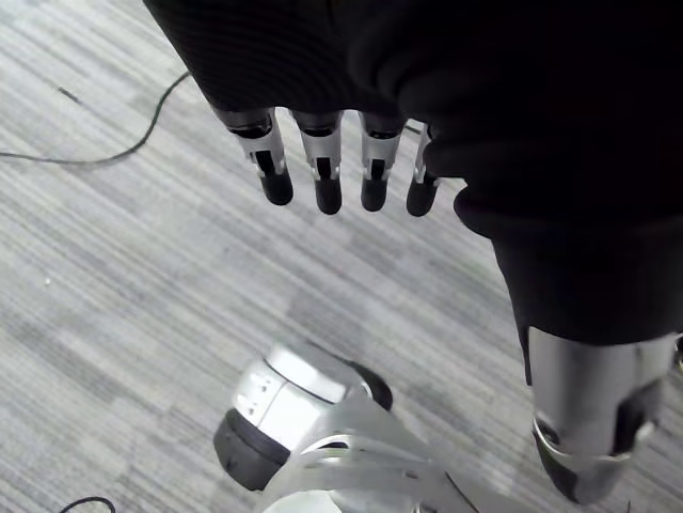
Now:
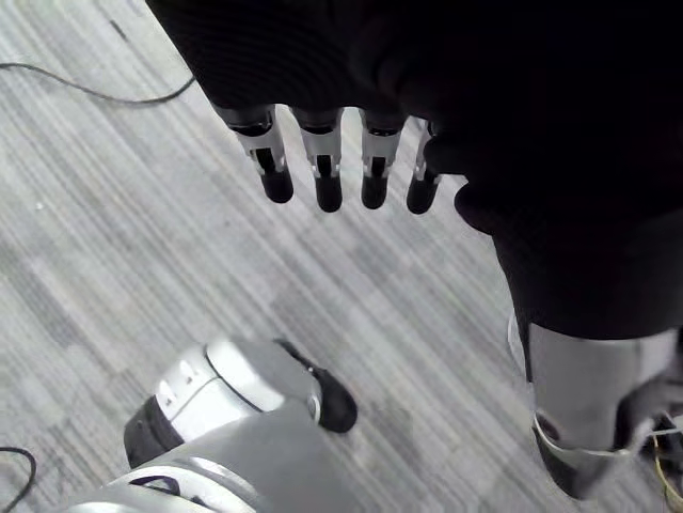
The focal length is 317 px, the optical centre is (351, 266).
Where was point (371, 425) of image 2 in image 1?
[409, 398]
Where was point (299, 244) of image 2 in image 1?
[298, 250]
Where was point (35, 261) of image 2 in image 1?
[60, 332]
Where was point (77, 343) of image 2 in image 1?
[120, 396]
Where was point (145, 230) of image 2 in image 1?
[152, 276]
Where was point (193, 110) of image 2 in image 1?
[163, 152]
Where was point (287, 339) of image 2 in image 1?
[311, 340]
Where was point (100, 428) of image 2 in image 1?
[163, 464]
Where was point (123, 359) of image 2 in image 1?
[166, 398]
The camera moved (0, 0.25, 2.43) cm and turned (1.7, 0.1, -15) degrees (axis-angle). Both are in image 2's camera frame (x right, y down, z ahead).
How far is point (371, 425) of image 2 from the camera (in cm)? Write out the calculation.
Same point in image 1: (409, 398)
Lens distortion: small
With the camera's turn undone = (409, 398) rotated by (-1.7, -0.1, 15) degrees = (371, 420)
Parallax in y = 420 - 425 = -5 px, too small to triangulate
Depth ~ 53.8 cm
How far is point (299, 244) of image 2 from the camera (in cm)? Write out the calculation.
Same point in image 1: (298, 250)
Lens distortion: small
With the camera's turn undone = (298, 250) rotated by (-1.7, -0.1, 15) degrees = (302, 246)
Parallax in x = 302 - 299 = 3 px, too small to triangulate
Depth ~ 59.7 cm
